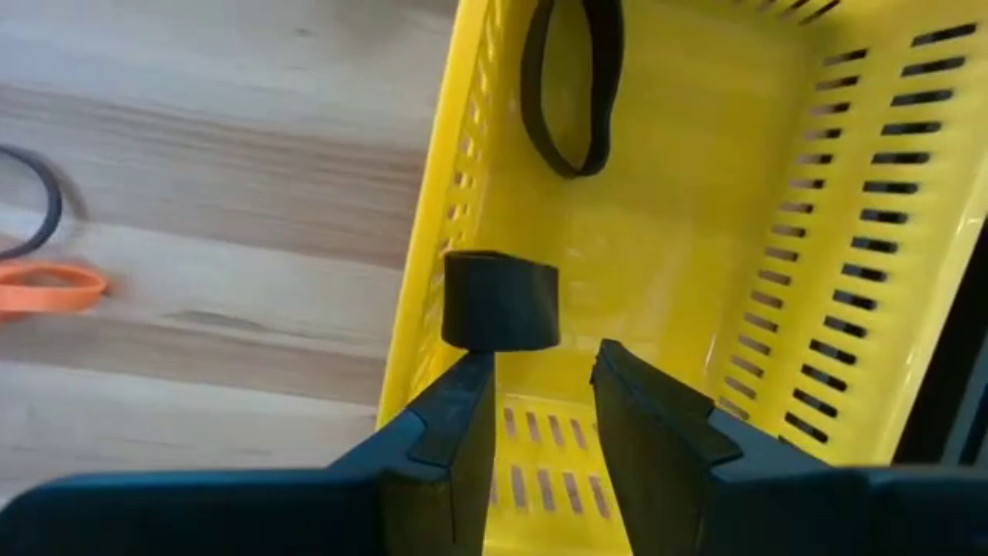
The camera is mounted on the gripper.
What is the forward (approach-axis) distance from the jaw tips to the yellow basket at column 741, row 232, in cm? 5.7
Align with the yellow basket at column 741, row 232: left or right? right
